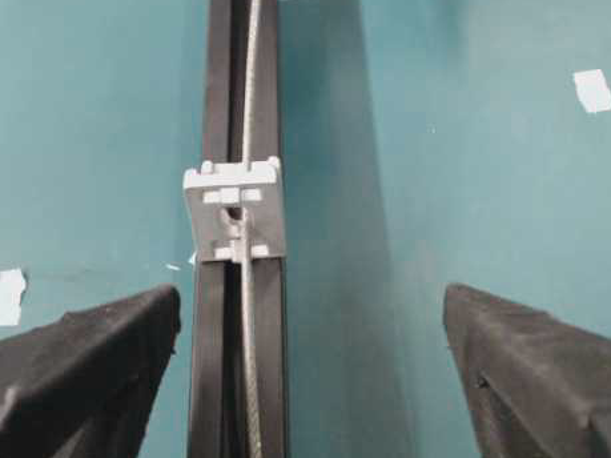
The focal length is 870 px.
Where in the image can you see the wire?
(248, 341)

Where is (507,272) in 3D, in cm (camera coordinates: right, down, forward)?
(5.5, 1.2, 23.4)

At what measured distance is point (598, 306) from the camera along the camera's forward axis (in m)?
0.226

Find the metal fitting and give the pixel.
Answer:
(237, 212)

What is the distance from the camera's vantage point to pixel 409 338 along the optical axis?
0.731 feet

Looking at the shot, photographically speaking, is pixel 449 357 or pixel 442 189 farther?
pixel 442 189

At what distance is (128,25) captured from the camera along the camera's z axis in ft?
0.987

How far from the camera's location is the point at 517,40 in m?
0.289

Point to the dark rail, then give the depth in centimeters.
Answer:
(213, 409), 17.3 centimeters

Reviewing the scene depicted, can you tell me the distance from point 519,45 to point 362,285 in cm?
10.8

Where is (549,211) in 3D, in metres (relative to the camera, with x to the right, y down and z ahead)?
(0.069, -0.005, 0.246)

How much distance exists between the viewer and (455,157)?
259 mm

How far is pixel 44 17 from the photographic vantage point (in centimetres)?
30.5

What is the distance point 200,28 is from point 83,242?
3.67 inches

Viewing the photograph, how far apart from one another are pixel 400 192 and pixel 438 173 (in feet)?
0.044

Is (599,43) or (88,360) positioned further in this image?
(599,43)

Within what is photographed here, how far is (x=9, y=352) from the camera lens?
0.100 meters

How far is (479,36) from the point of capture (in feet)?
0.953

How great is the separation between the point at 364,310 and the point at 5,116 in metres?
0.134

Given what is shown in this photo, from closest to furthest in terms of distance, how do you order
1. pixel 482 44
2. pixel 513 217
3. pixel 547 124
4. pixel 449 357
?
pixel 449 357
pixel 513 217
pixel 547 124
pixel 482 44
